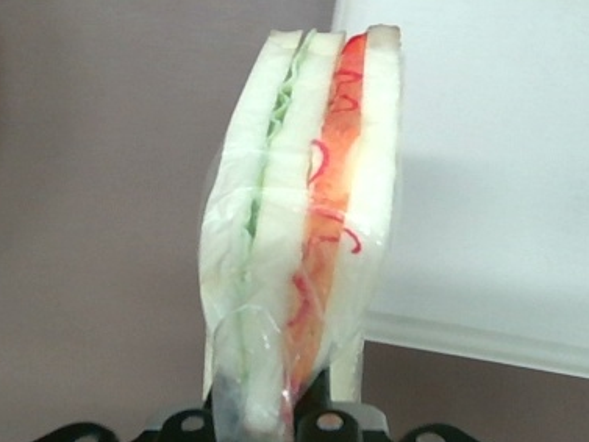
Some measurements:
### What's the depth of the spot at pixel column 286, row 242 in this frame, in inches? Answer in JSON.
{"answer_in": 5.7}

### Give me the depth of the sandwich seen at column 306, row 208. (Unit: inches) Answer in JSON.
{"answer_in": 5.8}

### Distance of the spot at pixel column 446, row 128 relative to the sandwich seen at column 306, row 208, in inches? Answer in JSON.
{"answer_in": 11.0}

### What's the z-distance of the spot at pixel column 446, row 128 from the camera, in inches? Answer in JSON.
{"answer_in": 15.8}

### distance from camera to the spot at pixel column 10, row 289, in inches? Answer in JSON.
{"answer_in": 17.3}

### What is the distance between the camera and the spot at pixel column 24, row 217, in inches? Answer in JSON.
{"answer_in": 16.9}

